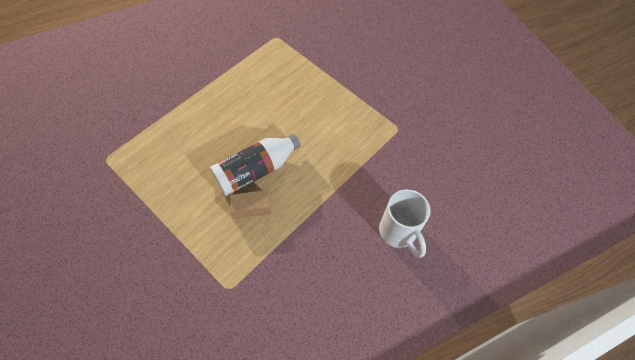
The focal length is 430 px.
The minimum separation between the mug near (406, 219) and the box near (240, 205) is 19.8 cm.
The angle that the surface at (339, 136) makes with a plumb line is 90 deg.
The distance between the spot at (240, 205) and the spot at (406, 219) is 30.0 cm.
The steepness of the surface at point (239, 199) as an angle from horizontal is 0 deg.
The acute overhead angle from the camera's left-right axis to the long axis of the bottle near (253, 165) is 33 deg.
